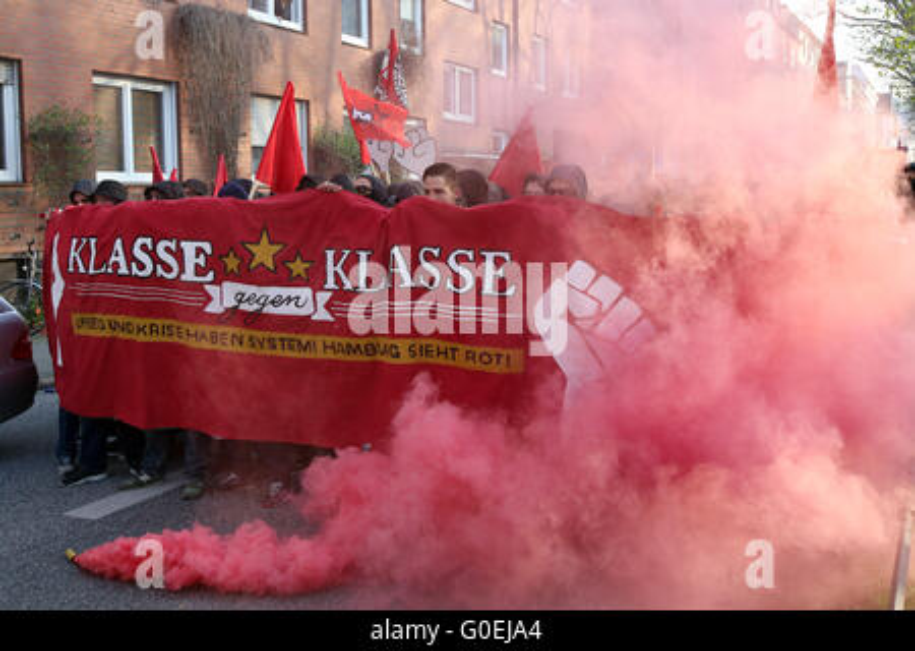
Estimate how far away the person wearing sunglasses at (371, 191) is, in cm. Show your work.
Edges: (354, 181), (388, 197)
Physical span ≈ 29.2 cm
Span in the image = √((388 - 354)² + (197 - 181)²) = 38 px
Focal length ≈ 890 px
Distance = focal length · physical span / span in the image = 890 · 29.2 / 38 = 683.9 cm
